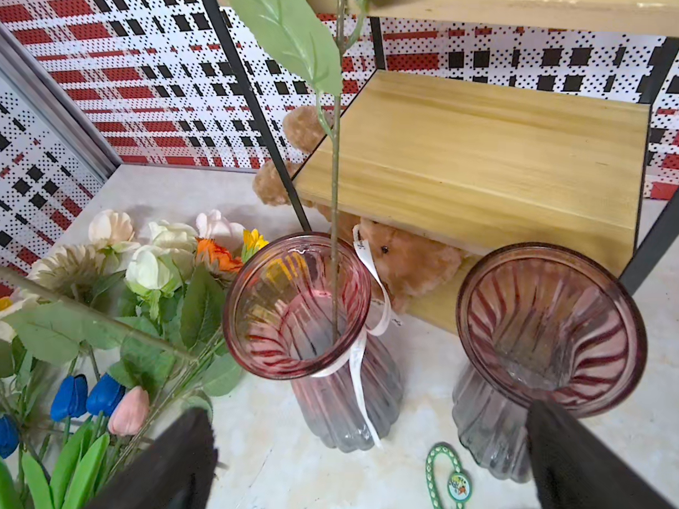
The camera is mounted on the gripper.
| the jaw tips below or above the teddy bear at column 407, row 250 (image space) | Below |
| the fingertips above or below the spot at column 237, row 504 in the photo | Above |
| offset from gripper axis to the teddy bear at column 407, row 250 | Right by 4cm / down by 11cm |
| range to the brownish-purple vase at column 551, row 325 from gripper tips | 20cm |
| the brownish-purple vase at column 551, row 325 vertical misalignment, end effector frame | Down by 8cm |
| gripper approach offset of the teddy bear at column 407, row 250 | 27cm |
